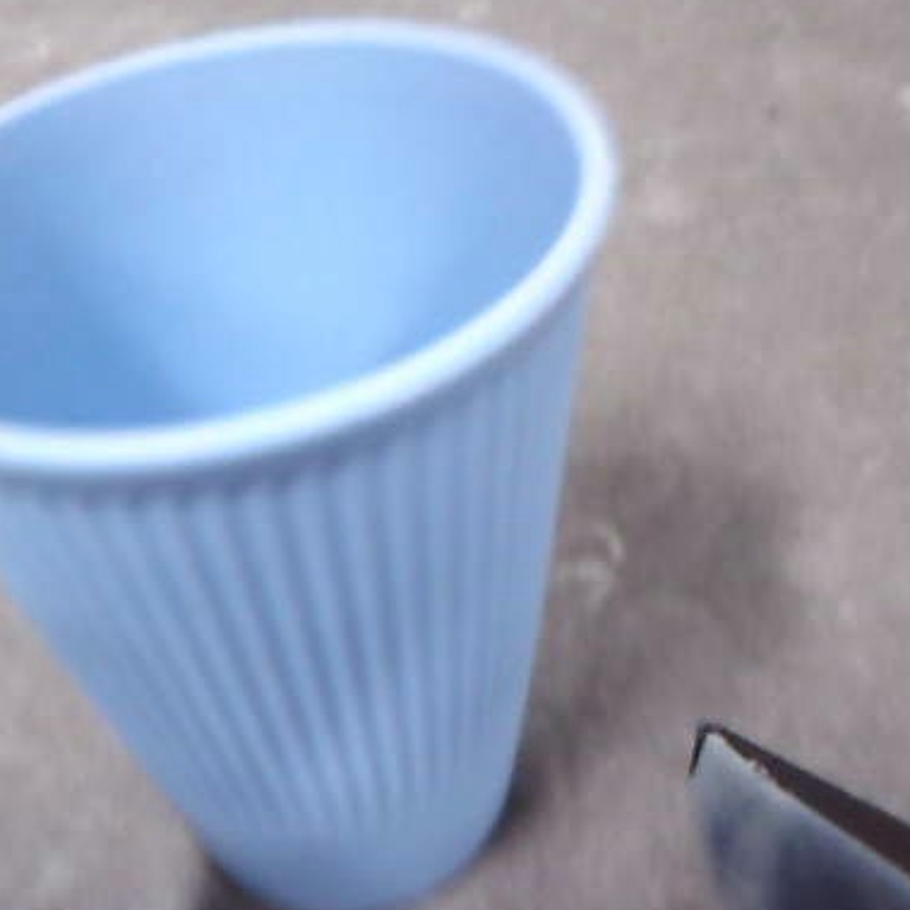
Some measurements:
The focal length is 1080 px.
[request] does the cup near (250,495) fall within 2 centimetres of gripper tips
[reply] no
